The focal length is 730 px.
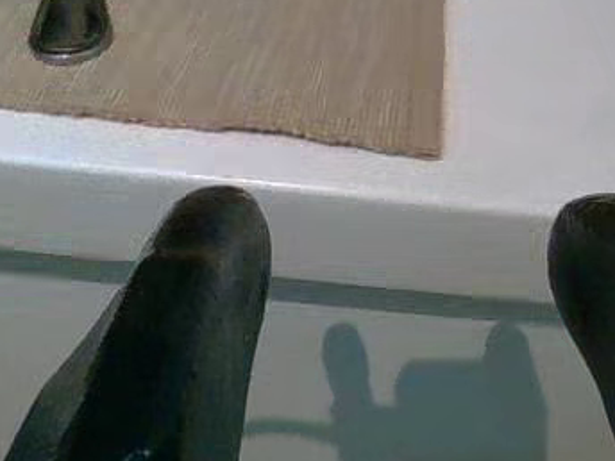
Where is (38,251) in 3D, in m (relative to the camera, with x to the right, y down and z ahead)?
(-0.071, 0.005, 0.197)

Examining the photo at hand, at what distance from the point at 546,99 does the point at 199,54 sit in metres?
0.095

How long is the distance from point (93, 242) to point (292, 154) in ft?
0.189

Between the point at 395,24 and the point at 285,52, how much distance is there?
3.6cm

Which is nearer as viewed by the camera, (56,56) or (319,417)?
(56,56)

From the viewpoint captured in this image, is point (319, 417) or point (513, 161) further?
point (319, 417)

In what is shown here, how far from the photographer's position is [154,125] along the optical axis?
18.0 centimetres

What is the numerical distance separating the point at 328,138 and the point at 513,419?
0.137 metres

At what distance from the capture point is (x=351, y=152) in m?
0.176

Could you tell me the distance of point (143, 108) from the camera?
183 mm

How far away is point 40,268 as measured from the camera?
21.3 centimetres

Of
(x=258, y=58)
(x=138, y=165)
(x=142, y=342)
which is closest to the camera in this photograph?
(x=142, y=342)

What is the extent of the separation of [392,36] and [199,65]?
56 mm

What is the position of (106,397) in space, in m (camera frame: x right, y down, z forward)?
(-0.017, 0.014, 0.064)

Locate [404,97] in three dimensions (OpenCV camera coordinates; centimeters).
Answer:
(2.6, -3.5, 18.8)

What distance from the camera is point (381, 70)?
0.195 m

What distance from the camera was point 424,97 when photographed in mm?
188

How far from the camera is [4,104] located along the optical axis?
0.600ft

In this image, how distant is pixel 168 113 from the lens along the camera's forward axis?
0.597 ft

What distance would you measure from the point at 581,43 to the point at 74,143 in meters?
0.145

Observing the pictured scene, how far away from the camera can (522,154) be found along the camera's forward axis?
0.177 metres

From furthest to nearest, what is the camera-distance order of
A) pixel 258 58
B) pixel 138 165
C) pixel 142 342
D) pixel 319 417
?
pixel 319 417, pixel 258 58, pixel 138 165, pixel 142 342

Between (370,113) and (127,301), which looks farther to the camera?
(370,113)
